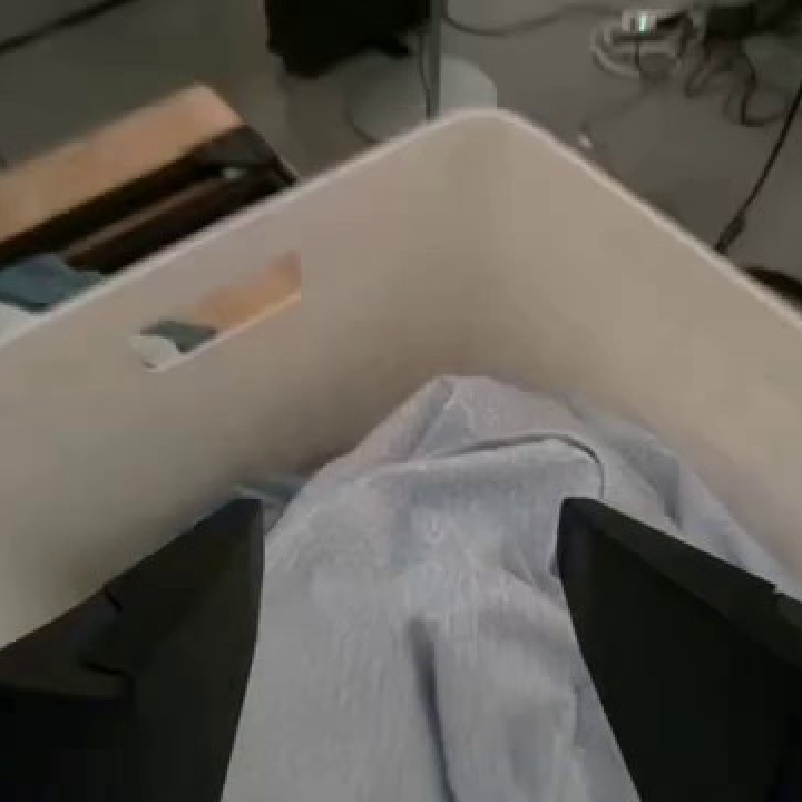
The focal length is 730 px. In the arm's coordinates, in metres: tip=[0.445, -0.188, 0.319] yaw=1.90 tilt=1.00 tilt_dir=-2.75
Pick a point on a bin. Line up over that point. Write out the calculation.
Bin: at (70, 446)
Spot straight below the gripper: (419, 748)
Error right in the image ≈ -0.142 m
Error up in the image ≈ 0.119 m
Image right, in the arm's axes = (cos(yaw), sin(yaw)) = (cos(1.90), sin(1.90)) = (-0.323, 0.946)
Image up, in the arm's axes = (-sin(yaw), cos(yaw)) = (-0.946, -0.323)
Move = error right * image right + error up * image up = -0.142 * (-0.323, 0.946) + 0.119 * (-0.946, -0.323) = (-0.067, -0.173) m
Goal = tip + move = (0.445, -0.188) + (-0.067, -0.173) = (0.378, -0.361) m
Length of the move = sqrt((-0.067)^2 + (-0.173)^2) = 0.186 m
Lined up already (within 0.02 m)? 0.186 >= 0.02, so no
